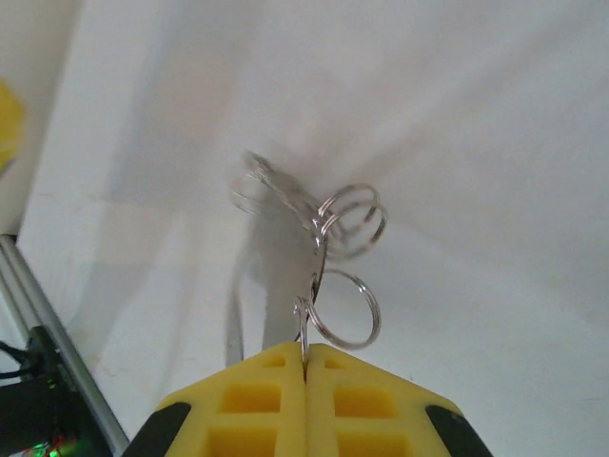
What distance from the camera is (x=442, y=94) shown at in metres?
0.17

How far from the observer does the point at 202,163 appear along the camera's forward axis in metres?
0.28

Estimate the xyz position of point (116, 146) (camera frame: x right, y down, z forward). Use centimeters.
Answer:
(-18.0, -8.0, 36.0)

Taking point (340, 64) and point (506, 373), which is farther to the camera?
point (340, 64)

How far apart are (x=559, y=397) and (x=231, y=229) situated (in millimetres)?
191

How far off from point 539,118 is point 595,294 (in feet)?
0.23

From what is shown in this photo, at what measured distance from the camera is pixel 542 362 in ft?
0.46

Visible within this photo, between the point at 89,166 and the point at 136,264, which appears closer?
the point at 136,264

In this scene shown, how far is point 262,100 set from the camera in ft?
0.80

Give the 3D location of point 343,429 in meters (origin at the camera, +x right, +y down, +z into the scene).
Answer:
(0.006, 0.031, 0.058)

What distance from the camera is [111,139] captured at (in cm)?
36.9

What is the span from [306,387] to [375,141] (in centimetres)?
14.8

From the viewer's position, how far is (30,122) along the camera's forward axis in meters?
0.52

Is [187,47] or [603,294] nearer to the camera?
[603,294]

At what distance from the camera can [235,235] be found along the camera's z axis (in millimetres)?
246

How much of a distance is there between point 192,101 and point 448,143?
8.04 inches

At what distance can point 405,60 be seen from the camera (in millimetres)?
186
